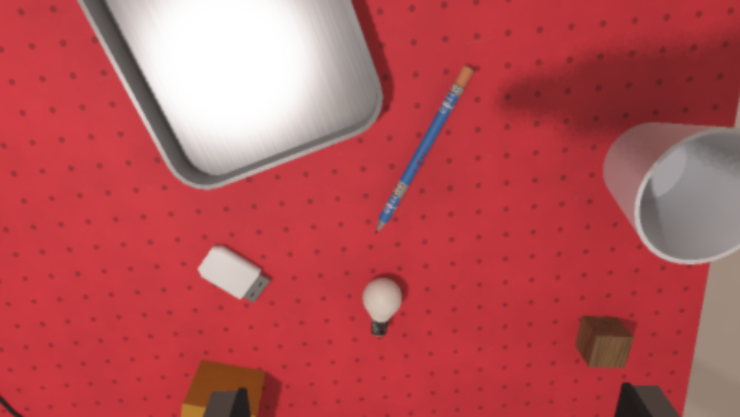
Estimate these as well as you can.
The estimated depth of the plug near column 233, row 274 from the camera is 417 millimeters.
The cube near column 603, row 342 sits 424 millimeters from the camera.
From the viewpoint of this photo, the pen near column 425, row 145 is 386 millimeters away.
The depth of the bulb near column 381, row 302 is 406 millimeters.
As the crow flies, the pen near column 425, row 145 to the plug near column 233, row 274 is 176 millimeters.
The photo places the cup near column 693, row 188 at a depth of 390 millimeters.
